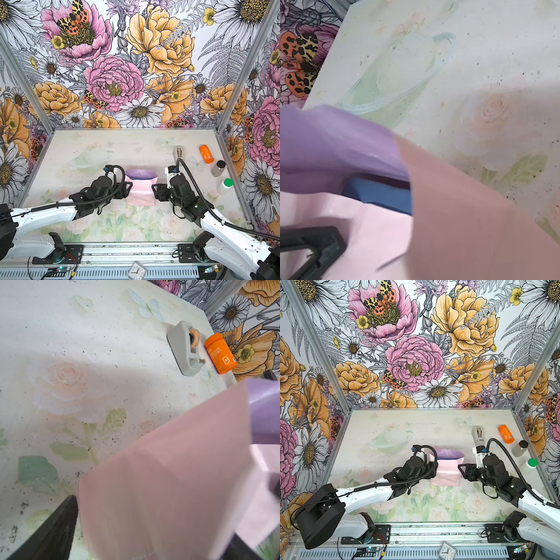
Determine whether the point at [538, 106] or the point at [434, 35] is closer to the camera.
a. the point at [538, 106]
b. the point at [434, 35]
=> a
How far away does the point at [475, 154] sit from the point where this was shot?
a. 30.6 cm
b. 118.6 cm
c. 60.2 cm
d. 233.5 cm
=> a
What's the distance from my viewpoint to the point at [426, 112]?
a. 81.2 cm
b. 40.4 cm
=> b
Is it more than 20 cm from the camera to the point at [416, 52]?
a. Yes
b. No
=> a
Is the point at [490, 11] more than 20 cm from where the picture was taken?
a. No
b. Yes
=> b
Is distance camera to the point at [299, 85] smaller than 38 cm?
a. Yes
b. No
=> b
